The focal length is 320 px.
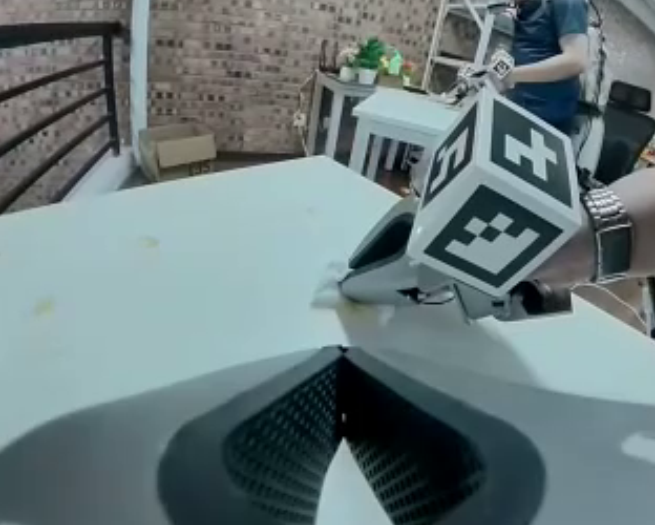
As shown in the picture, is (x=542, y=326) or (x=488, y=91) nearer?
(x=488, y=91)

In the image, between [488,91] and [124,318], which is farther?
[124,318]

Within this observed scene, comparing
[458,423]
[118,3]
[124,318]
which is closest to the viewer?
[458,423]

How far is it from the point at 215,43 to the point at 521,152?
90.29 inches

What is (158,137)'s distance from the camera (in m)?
1.817

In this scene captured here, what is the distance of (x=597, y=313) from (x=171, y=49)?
2.427 meters

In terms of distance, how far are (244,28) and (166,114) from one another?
81.9 cm

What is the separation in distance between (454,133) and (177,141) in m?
1.945

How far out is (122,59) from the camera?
5.363 feet

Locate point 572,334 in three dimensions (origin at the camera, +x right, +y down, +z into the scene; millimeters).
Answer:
(243, 83, 276)

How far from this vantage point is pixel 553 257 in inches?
6.48

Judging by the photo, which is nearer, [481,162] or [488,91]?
[481,162]

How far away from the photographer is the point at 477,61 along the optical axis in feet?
5.514

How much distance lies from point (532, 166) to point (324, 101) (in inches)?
91.36

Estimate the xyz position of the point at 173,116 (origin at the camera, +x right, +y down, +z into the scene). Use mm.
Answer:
(-1119, -998, 1986)

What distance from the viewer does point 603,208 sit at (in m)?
0.147

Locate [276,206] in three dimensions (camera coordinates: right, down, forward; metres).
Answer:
(-0.066, -0.069, 0.396)

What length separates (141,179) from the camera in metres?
1.886

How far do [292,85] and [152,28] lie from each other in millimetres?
1054

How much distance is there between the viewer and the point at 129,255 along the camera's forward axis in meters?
0.285

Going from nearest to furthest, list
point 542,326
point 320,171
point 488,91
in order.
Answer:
point 488,91 → point 542,326 → point 320,171

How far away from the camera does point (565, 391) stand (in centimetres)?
22.4

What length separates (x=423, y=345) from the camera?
0.257 metres
